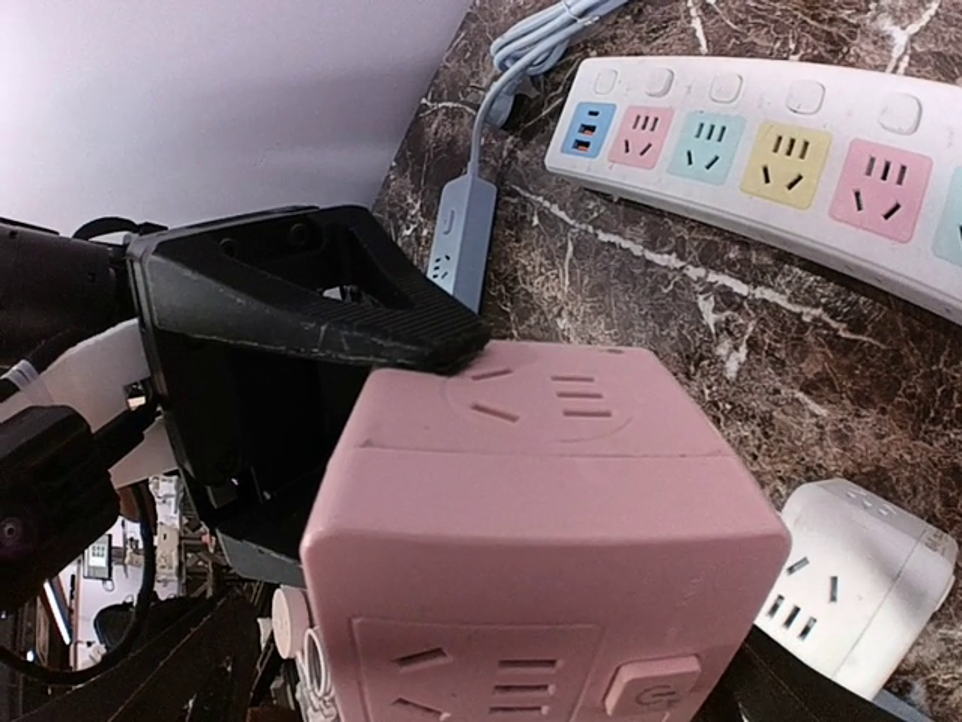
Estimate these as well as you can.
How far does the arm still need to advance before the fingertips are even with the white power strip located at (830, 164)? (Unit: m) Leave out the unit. 0.103
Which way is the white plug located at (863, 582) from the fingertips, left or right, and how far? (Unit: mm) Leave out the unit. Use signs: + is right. 107
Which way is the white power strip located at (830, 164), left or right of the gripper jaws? right
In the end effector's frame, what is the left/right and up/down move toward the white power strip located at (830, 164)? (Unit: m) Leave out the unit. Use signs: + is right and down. [0.133, -0.089]
